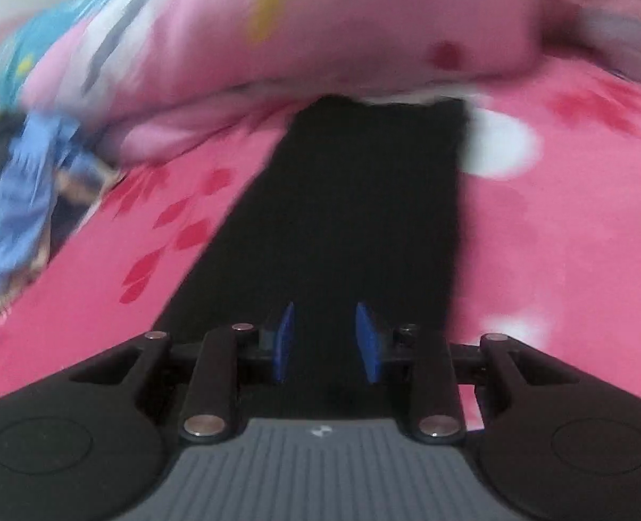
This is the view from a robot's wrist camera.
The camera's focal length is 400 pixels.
range to point column 417, row 365: 8.1 cm
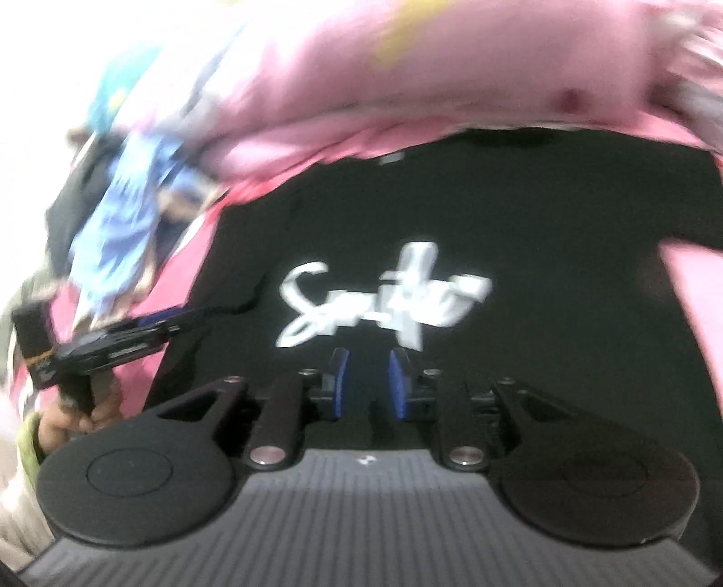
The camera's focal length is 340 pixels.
range to point column 128, row 179: 39.3 cm
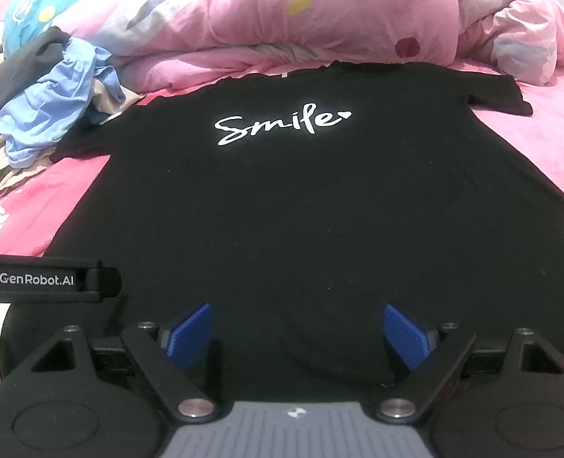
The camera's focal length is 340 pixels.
range to point column 192, row 198: 28.3 cm
